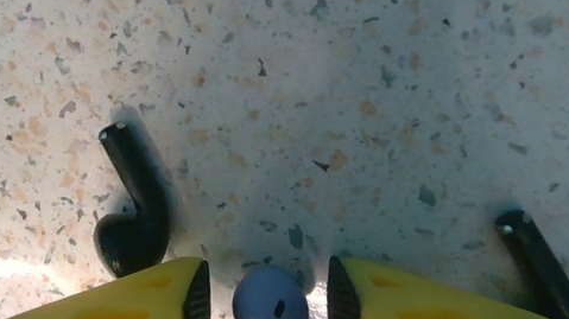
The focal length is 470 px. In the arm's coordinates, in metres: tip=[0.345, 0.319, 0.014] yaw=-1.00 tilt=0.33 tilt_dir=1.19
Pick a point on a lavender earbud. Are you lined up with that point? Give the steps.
Lavender earbud: at (271, 306)
Where the gripper would land: (268, 279)
Offset right in the picture ≈ 0.002 m
Offset up in the picture ≈ 0.000 m
Picture right, in the arm's axes = (cos(yaw), sin(yaw)) = (cos(-1.00), sin(-1.00)) = (0.540, -0.841)
Picture up, in the arm's axes = (-sin(yaw), cos(yaw)) = (0.841, 0.540)
Move = offset right · picture right + offset up · picture up = 0.002 · (0.540, -0.841) + 0.000 · (0.841, 0.540) = (0.001, -0.002) m
New position = tip + move = (0.345, 0.319) + (0.001, -0.002) = (0.346, 0.317) m
Length of the move = √(0.001² + (-0.002)²) = 0.002 m
Lined up (within 0.02 m)? 0.002 < 0.02, so yes
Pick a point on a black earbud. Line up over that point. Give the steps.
Black earbud: at (539, 266)
Where the gripper would land: (268, 279)
Offset right in the picture ≈ 0.049 m
Offset up in the picture ≈ 0.008 m
Picture right, in the arm's axes = (cos(yaw), sin(yaw)) = (cos(-1.00), sin(-1.00)) = (0.540, -0.841)
Picture up, in the arm's axes = (-sin(yaw), cos(yaw)) = (0.841, 0.540)
Move = offset right · picture right + offset up · picture up = 0.049 · (0.540, -0.841) + 0.008 · (0.841, 0.540) = (0.033, -0.037) m
New position = tip + move = (0.345, 0.319) + (0.033, -0.037) = (0.378, 0.282) m
Length of the move = √(0.033² + (-0.037)²) = 0.050 m
Lined up before the move (within 0.02 m)? 0.050 ≥ 0.02, so no
